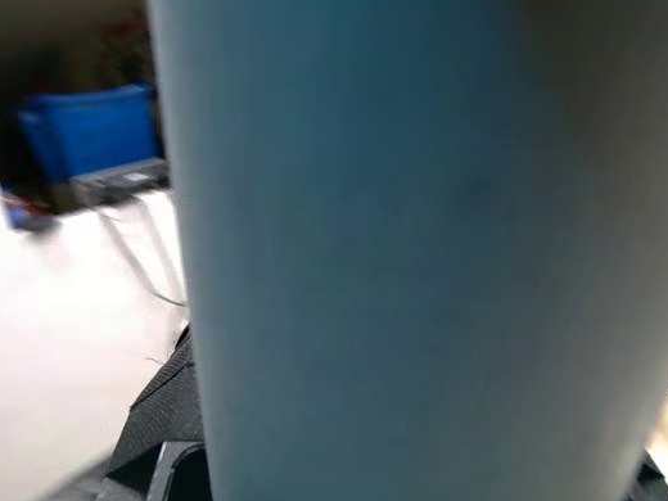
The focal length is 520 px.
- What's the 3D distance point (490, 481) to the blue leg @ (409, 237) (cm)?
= 3.1
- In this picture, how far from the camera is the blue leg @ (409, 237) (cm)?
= 4.8
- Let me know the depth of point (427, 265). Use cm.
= 4.8
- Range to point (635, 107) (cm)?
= 4.5
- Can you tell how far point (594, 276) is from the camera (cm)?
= 5.0
